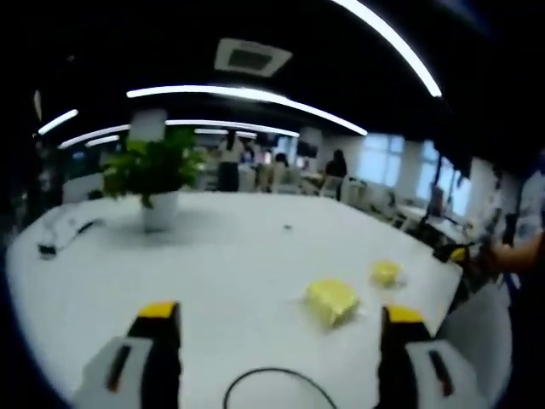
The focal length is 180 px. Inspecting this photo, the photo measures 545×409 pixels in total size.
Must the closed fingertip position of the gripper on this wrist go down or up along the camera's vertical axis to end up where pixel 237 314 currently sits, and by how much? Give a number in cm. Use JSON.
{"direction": "down", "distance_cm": 10.8}

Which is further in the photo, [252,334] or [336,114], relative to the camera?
[336,114]

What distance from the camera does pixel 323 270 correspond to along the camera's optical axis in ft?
1.433

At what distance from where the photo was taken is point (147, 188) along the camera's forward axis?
41.0cm

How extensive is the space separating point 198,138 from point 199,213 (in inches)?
207.24

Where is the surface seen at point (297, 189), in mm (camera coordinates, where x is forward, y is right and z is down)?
(3004, 283, -546)

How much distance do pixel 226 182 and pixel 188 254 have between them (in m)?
2.517

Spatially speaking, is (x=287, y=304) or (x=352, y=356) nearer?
(x=352, y=356)

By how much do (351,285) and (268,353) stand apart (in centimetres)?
26.1

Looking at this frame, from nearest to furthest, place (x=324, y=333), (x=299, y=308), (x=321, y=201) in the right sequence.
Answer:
(x=324, y=333) → (x=299, y=308) → (x=321, y=201)

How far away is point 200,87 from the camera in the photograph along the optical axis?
8.749 feet

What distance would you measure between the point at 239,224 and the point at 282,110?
5213mm

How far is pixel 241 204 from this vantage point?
2.898ft

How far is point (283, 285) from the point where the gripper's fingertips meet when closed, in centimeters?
25.8

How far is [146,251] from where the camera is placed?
36.7 cm

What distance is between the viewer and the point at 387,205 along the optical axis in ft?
13.374

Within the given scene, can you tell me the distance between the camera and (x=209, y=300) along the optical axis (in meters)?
0.285

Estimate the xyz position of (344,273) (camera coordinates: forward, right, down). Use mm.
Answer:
(434, 166, 137)

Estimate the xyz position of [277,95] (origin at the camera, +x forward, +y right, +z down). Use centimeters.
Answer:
(343.2, -9.0, -295.1)

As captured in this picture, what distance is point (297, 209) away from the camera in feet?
3.151

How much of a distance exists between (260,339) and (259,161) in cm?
361.4

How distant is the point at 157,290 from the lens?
0.268 metres

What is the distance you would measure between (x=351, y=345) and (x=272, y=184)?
2816 millimetres

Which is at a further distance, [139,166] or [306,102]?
[306,102]

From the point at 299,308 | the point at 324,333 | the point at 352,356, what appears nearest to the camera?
the point at 352,356

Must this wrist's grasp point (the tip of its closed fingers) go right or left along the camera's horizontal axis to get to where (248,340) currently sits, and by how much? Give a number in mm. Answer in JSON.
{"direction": "left", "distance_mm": 47}

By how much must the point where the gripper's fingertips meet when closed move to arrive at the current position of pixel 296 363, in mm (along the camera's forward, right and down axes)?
(70, 25, 150)
